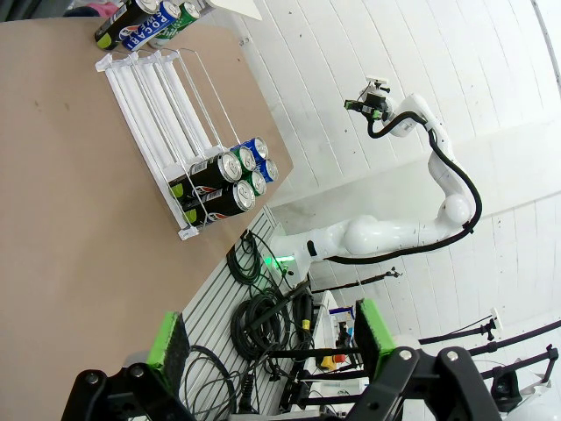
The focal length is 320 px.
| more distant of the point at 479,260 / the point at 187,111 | point at 479,260 |
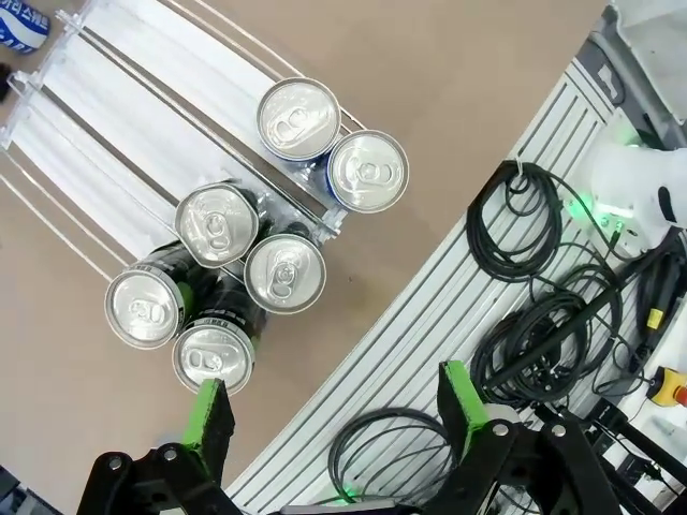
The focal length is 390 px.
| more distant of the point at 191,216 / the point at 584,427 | point at 584,427 |
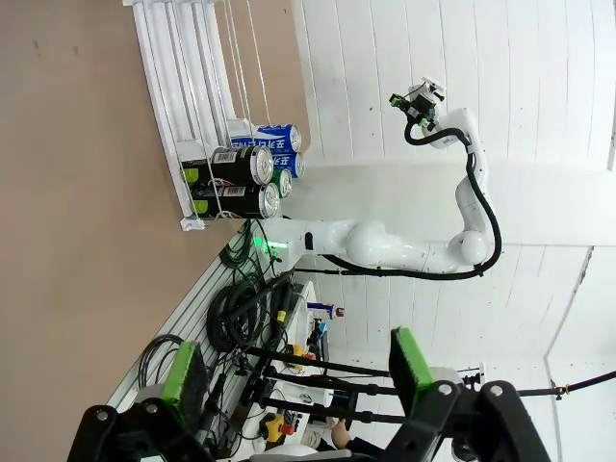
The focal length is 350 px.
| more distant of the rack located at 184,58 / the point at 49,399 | rack located at 184,58 |
